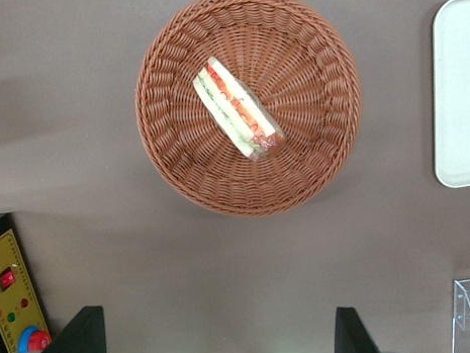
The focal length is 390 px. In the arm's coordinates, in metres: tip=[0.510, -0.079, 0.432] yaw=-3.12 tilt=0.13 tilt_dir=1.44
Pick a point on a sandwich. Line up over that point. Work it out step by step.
Sandwich: at (237, 109)
Spot straight below the gripper: (245, 158)
Offset right in the image ≈ -0.010 m
Offset up in the image ≈ 0.051 m
Image right, in the arm's axes = (cos(yaw), sin(yaw)) = (cos(-3.12), sin(-3.12)) = (-1.000, -0.022)
Image up, in the arm's axes = (-sin(yaw), cos(yaw)) = (0.022, -1.000)
Move = offset right × image right + offset up × image up = -0.010 × (-1.000, -0.022) + 0.051 × (0.022, -1.000) = (0.011, -0.051) m
Target = tip + move = (0.510, -0.079) + (0.011, -0.051) = (0.521, -0.130) m
Length of the move = √(0.011² + (-0.051)²) = 0.052 m
Lined up to begin with (within 0.02 m)? 0.052 ≥ 0.02, so no
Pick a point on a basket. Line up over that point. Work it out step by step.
Basket: at (178, 158)
Spot straight below the gripper: (245, 158)
Offset right in the image ≈ -0.099 m
Offset up in the image ≈ -0.023 m
Image right, in the arm's axes = (cos(yaw), sin(yaw)) = (cos(-3.12), sin(-3.12)) = (-1.000, -0.022)
Image up, in the arm's axes = (-sin(yaw), cos(yaw)) = (0.022, -1.000)
Move = offset right × image right + offset up × image up = -0.099 × (-1.000, -0.022) + (-0.023) × (0.022, -1.000) = (0.098, 0.025) m
Target = tip + move = (0.510, -0.079) + (0.098, 0.025) = (0.608, -0.054) m
Length of the move = √(0.098² + 0.025²) = 0.101 m
Lined up to begin with (within 0.02 m)? 0.101 ≥ 0.02, so no
